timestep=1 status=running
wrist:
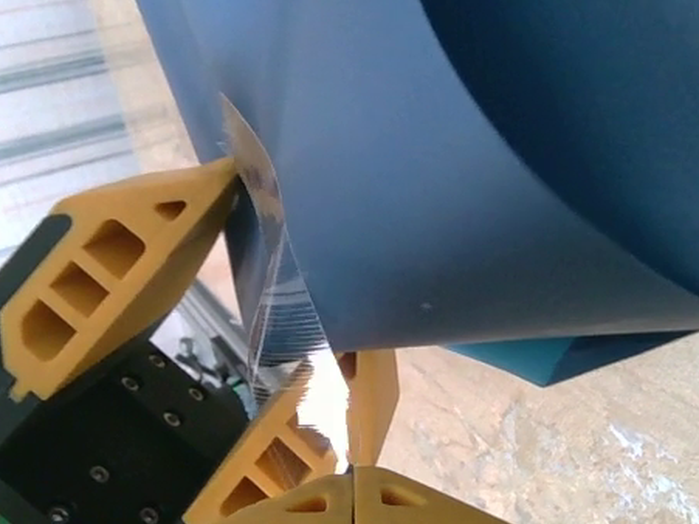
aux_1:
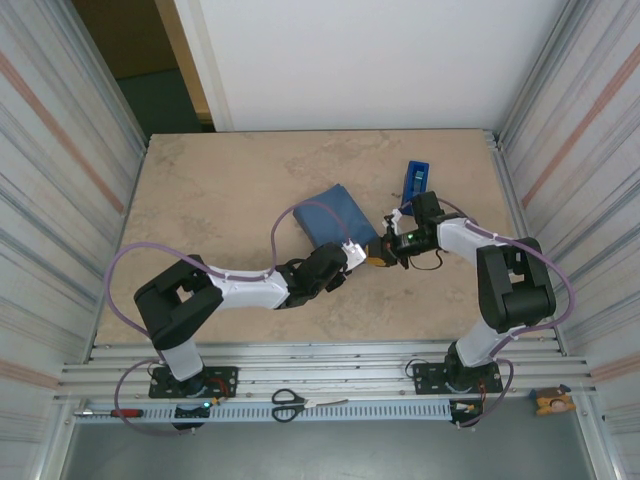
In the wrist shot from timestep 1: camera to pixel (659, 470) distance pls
6.1 inches.
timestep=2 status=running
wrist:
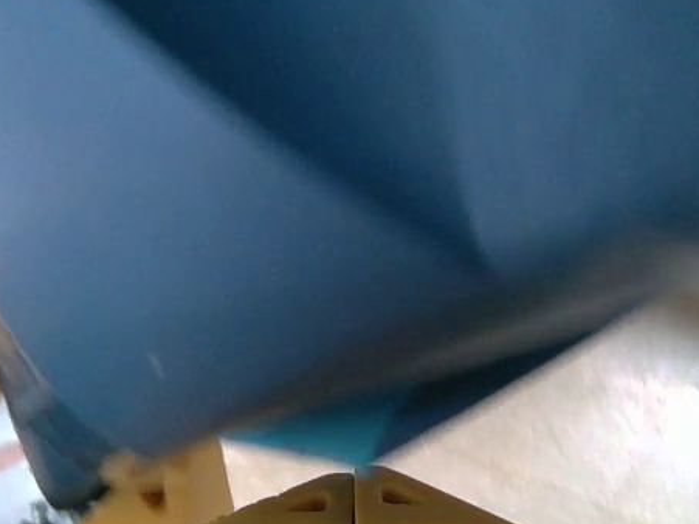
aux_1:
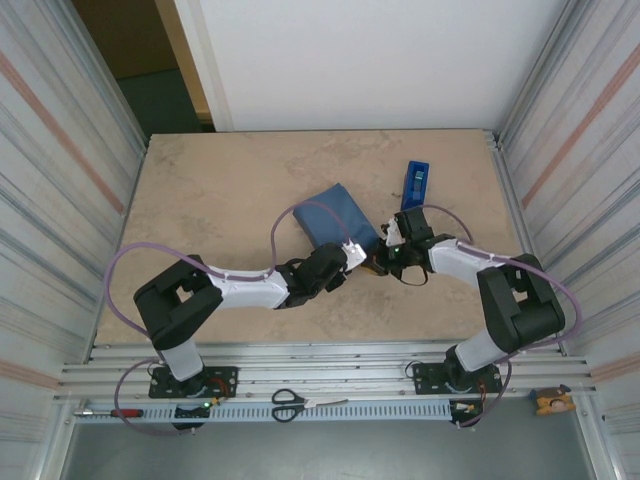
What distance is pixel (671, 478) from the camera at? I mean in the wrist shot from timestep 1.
6.0 inches.
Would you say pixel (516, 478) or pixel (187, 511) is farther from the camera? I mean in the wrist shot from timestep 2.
Pixel (516, 478).
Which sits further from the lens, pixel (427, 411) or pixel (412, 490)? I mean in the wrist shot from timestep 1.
Pixel (427, 411).
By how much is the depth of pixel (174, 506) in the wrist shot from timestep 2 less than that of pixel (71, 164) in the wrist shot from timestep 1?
24.0 inches.
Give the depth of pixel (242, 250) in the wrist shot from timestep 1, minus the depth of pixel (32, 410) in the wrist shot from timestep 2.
1.9 inches.
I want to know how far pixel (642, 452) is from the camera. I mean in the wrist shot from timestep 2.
4.3 inches.
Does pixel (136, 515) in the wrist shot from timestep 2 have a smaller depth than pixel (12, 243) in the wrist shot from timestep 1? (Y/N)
Y.
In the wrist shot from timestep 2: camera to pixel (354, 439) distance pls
2.7 inches.
